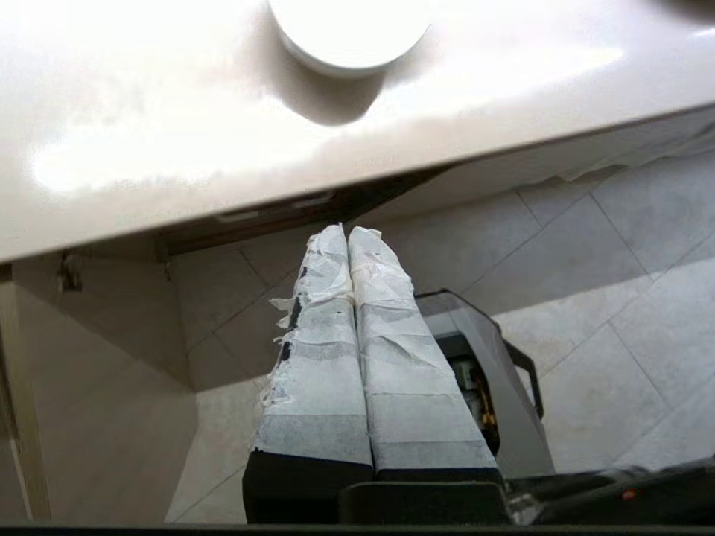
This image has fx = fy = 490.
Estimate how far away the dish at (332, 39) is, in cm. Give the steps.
Real size ≈ 9.4 cm
Edges: (281, 39), (420, 39)
Apparent size = 420 - 281 = 139 px
Depth = focal length * real size / apparent size = 490 * 9.4 / 139 = 33.1 cm
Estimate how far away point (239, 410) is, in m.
1.275
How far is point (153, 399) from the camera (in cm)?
80.7
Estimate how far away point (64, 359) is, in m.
0.468
